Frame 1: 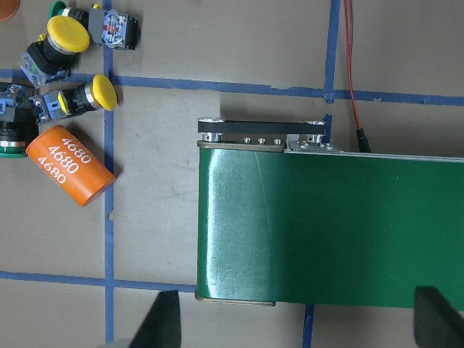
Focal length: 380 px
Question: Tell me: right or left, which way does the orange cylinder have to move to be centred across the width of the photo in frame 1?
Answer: right

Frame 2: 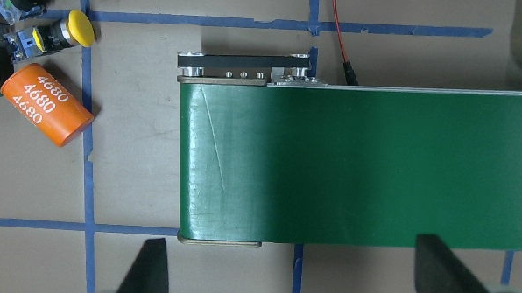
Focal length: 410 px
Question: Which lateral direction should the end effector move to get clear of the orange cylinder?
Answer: right

